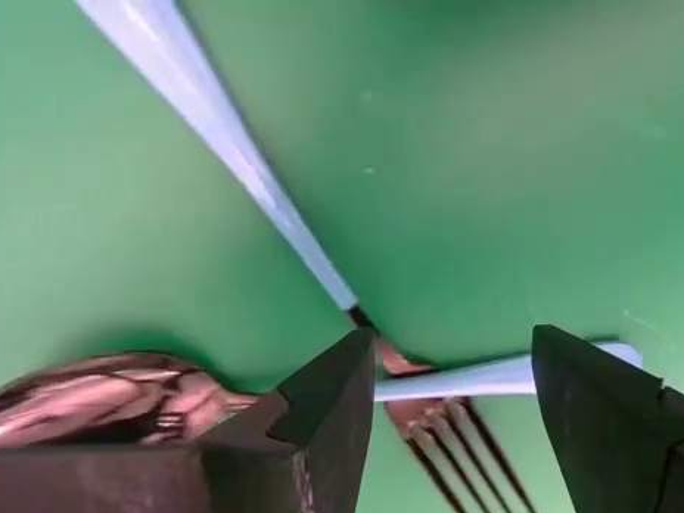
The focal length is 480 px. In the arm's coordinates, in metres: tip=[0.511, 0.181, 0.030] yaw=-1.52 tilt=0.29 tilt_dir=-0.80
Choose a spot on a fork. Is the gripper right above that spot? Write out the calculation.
Fork: at (232, 134)
Going straight down, the gripper lands at: (427, 323)
Error right in the picture ≈ -0.048 m
Error up in the picture ≈ 0.051 m
Picture right, in the arm's axes = (cos(yaw), sin(yaw)) = (cos(-1.52), sin(-1.52)) = (0.051, -0.999)
Picture up, in the arm's axes = (-sin(yaw), cos(yaw)) = (0.999, 0.051)
Move = error right × picture right + error up × picture up = -0.048 × (0.051, -0.999) + 0.051 × (0.999, 0.051) = (0.049, 0.051) m
Target = tip + move = (0.511, 0.181) + (0.049, 0.051) = (0.560, 0.232) m
Length of the move = √(0.049² + 0.051²) = 0.071 m
Lined up (within 0.02 m)? 0.071 ≥ 0.02, so no
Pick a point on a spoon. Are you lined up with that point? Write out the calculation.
Spoon: at (84, 401)
Going straight down, the gripper lands at: (427, 323)
Error right in the picture ≈ -0.084 m
Error up in the picture ≈ -0.011 m
Picture right, in the arm's axes = (cos(yaw), sin(yaw)) = (cos(-1.52), sin(-1.52)) = (0.051, -0.999)
Picture up, in the arm's axes = (-sin(yaw), cos(yaw)) = (0.999, 0.051)
Move = error right × picture right + error up × picture up = -0.084 × (0.051, -0.999) + (-0.011) × (0.999, 0.051) = (-0.015, 0.083) m
Target = tip + move = (0.511, 0.181) + (-0.015, 0.083) = (0.496, 0.264) m
Length of the move = √((-0.015)² + 0.083²) = 0.084 m
Lined up (within 0.02 m)? 0.084 ≥ 0.02, so no
